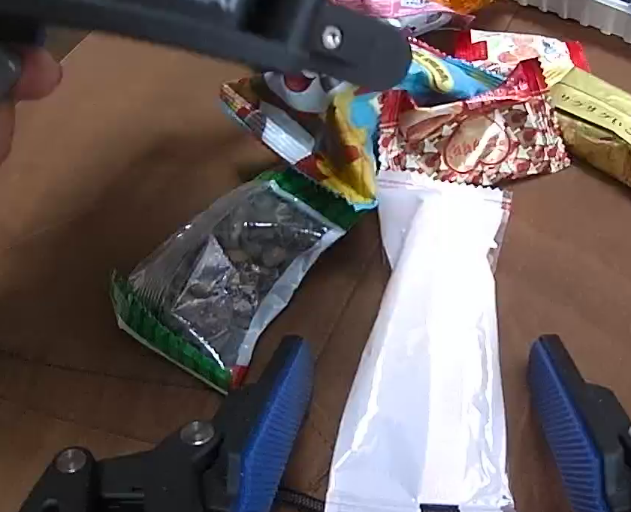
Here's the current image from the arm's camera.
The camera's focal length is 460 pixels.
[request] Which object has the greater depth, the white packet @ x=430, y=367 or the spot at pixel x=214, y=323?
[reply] The spot at pixel x=214, y=323 is farther.
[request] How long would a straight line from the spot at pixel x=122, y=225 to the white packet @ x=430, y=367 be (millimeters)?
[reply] Roughly 133 millimeters.
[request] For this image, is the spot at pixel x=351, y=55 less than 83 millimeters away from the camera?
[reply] No
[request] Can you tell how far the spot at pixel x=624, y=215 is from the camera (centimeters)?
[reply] Maybe 13.5 centimeters.
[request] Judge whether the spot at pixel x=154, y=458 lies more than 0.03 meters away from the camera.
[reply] Yes
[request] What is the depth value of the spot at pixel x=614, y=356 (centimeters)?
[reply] Depth: 10.8 centimeters.
